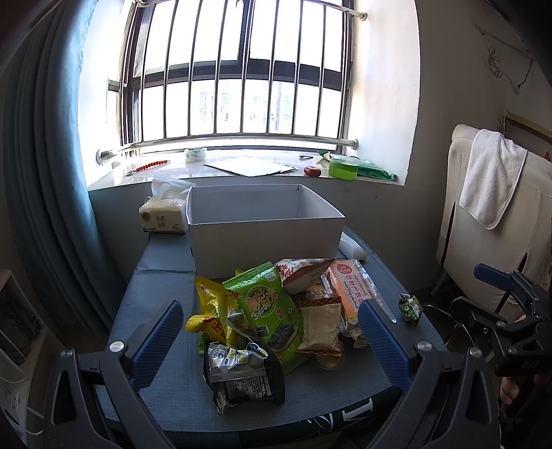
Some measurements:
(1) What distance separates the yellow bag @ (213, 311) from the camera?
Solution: 28.0 centimeters
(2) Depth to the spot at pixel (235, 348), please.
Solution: 23.7 centimeters
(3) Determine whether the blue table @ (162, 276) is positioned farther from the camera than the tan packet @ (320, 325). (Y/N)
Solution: Y
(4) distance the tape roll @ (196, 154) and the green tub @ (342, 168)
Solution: 56.6 centimeters
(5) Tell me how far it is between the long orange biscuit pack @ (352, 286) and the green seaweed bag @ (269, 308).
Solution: 13.4 centimeters
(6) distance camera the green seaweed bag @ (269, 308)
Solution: 27.0 centimeters
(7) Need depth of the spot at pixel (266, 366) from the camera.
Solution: 21.0 centimeters
